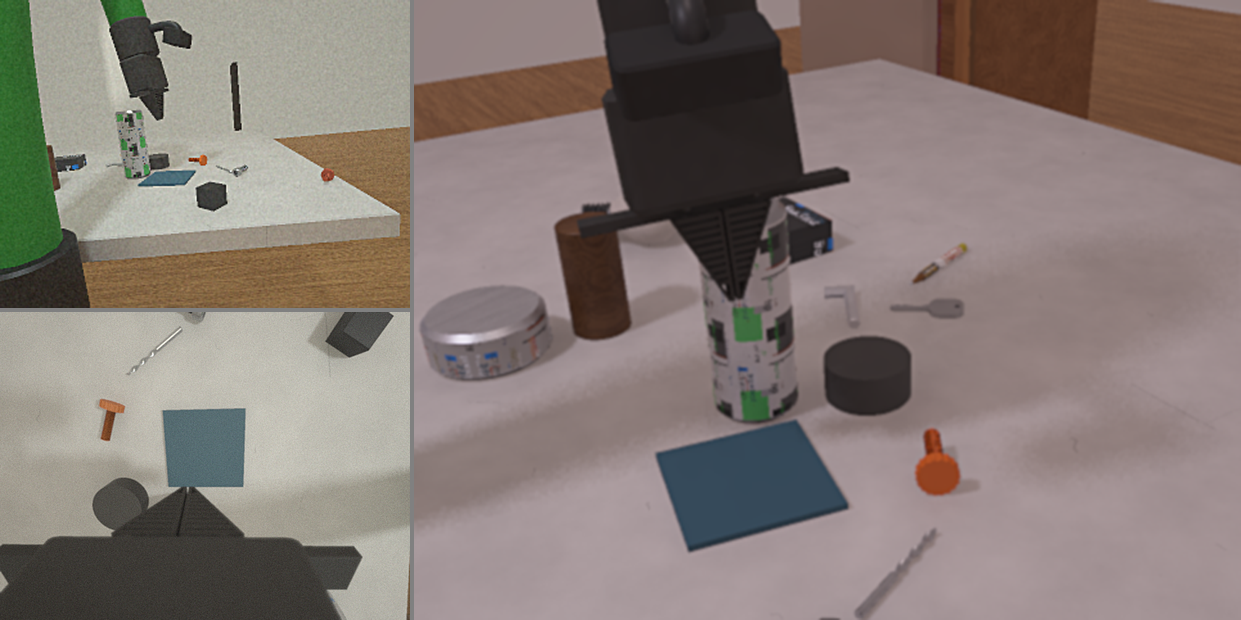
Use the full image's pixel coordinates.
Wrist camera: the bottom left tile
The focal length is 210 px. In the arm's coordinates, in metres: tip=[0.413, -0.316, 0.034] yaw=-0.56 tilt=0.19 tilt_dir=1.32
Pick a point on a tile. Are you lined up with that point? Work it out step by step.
Tile: pixel (205, 447)
Spot straight below the gripper: (201, 453)
Offset right in the picture ≈ 0.004 m
Offset up in the picture ≈ 0.007 m
Picture right, in the arm's axes = (cos(yaw), sin(yaw)) = (cos(-0.56), sin(-0.56)) = (0.847, -0.531)
Picture up, in the arm's axes = (-sin(yaw), cos(yaw)) = (0.531, 0.847)
Move = offset right * picture right + offset up * picture up = 0.004 * (0.847, -0.531) + 0.007 * (0.531, 0.847) = (0.007, 0.004) m
New position = tip + move = (0.413, -0.316) + (0.007, 0.004) = (0.420, -0.312) m
Length of the move = sqrt(0.007^2 + 0.004^2) = 0.008 m
Lined up (within 0.02 m)? 0.008 < 0.02, so yes
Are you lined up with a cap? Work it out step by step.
Cap: pixel (120, 502)
Spot straight below the gripper: (201, 453)
Offset right in the picture ≈ -0.088 m
Offset up in the picture ≈ -0.050 m
Picture right, in the arm's axes = (cos(yaw), sin(yaw)) = (cos(-0.56), sin(-0.56)) = (0.847, -0.531)
Picture up, in the arm's axes = (-sin(yaw), cos(yaw)) = (0.531, 0.847)
Move = offset right * picture right + offset up * picture up = -0.088 * (0.847, -0.531) + (-0.050) * (0.531, 0.847) = (-0.101, 0.004) m
New position = tip + move = (0.413, -0.316) + (-0.101, 0.004) = (0.312, -0.312) m
Length of the move = sqrt((-0.101)^2 + 0.004^2) = 0.101 m
Lined up (within 0.02 m)? 0.101 >= 0.02, so no
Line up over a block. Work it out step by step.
Block: pixel (358, 331)
Spot straight below the gripper: (201, 453)
Offset right in the picture ≈ 0.130 m
Offset up in the picture ≈ 0.111 m
Picture right, in the arm's axes = (cos(yaw), sin(yaw)) = (cos(-0.56), sin(-0.56)) = (0.847, -0.531)
Picture up, in the arm's axes = (-sin(yaw), cos(yaw)) = (0.531, 0.847)
Move = offset right * picture right + offset up * picture up = 0.130 * (0.847, -0.531) + 0.111 * (0.531, 0.847) = (0.169, 0.025) m
New position = tip + move = (0.413, -0.316) + (0.169, 0.025) = (0.582, -0.291) m
Length of the move = sqrt(0.169^2 + 0.025^2) = 0.171 m
Lined up to begin with (within 0.02 m)? 0.171 >= 0.02, so no
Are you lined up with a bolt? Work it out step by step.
Bolt: pixel (110, 416)
Spot straight below the gripper: (201, 453)
Offset right in the picture ≈ -0.093 m
Offset up in the picture ≈ 0.040 m
Picture right, in the arm's axes = (cos(yaw), sin(yaw)) = (cos(-0.56), sin(-0.56)) = (0.847, -0.531)
Picture up, in the arm's axes = (-sin(yaw), cos(yaw)) = (0.531, 0.847)
Move = offset right * picture right + offset up * picture up = -0.093 * (0.847, -0.531) + 0.040 * (0.531, 0.847) = (-0.058, 0.083) m
New position = tip + move = (0.413, -0.316) + (-0.058, 0.083) = (0.355, -0.233) m
Length of the move = sqrt((-0.058)^2 + 0.083^2) = 0.101 m
Lined up (within 0.02 m)? 0.101 >= 0.02, so no
